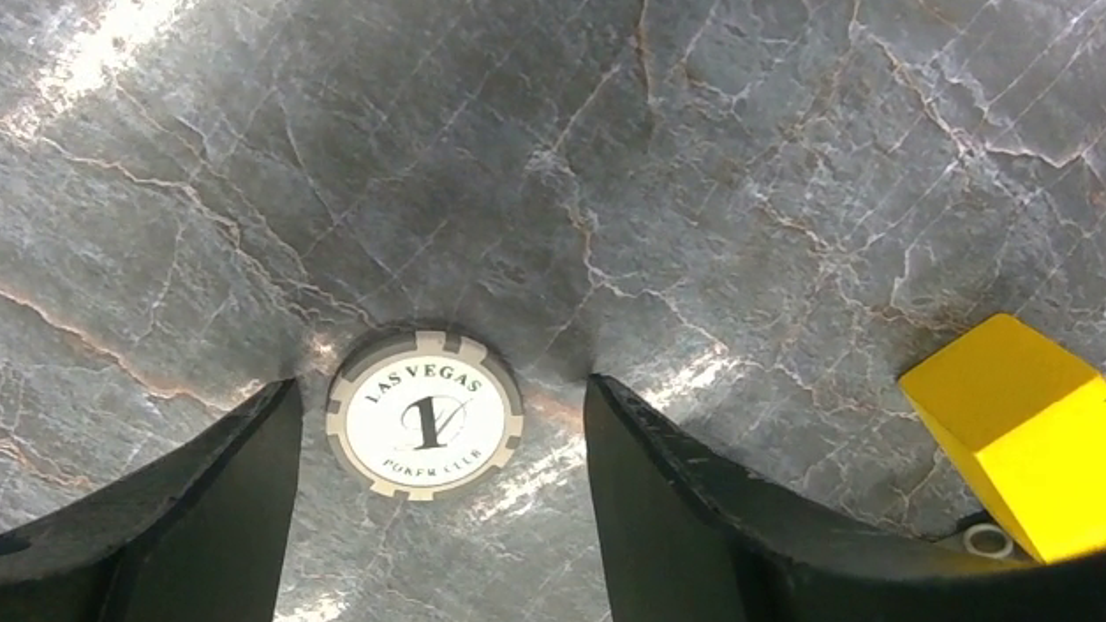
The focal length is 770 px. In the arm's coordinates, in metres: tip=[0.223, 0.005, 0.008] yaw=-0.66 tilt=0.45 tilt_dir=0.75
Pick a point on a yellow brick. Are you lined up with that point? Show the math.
Yellow brick: pixel (1018, 409)
Spot straight below the gripper: (442, 396)
Gap right in the picture ≈ 0.105 m
Gap up in the picture ≈ 0.004 m
Picture right, in the arm's axes = (cos(yaw), sin(yaw)) = (cos(-0.66), sin(-0.66)) = (0.790, -0.613)
Picture up, in the arm's axes = (-sin(yaw), cos(yaw)) = (0.613, 0.790)
Move = gap right · picture right + gap up · picture up = 0.105 · (0.790, -0.613) + 0.004 · (0.613, 0.790) = (0.085, -0.061) m
New position = tip + move = (0.223, 0.005) + (0.085, -0.061) = (0.308, -0.056) m
Length of the move = √(0.085² + (-0.061)²) = 0.105 m
Lined up (within 0.02 m)? 0.105 ≥ 0.02, so no
